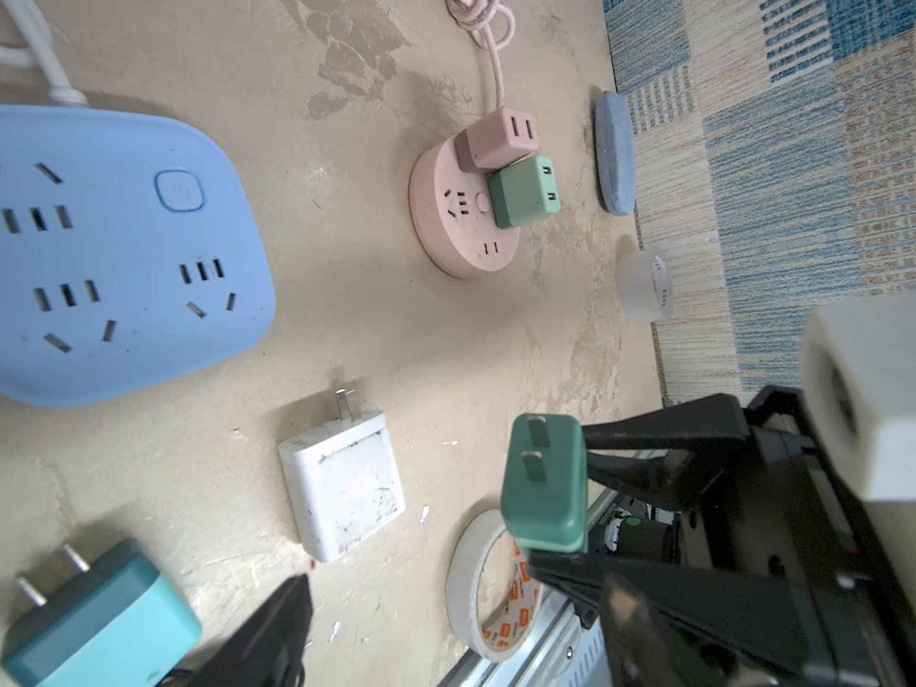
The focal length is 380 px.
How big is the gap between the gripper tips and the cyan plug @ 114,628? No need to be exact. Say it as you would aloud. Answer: five inches
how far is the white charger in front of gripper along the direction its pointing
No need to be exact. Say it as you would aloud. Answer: three inches
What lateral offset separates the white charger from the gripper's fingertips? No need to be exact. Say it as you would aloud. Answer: left by two inches
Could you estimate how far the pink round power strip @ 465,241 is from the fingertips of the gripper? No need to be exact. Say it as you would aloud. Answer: nine inches
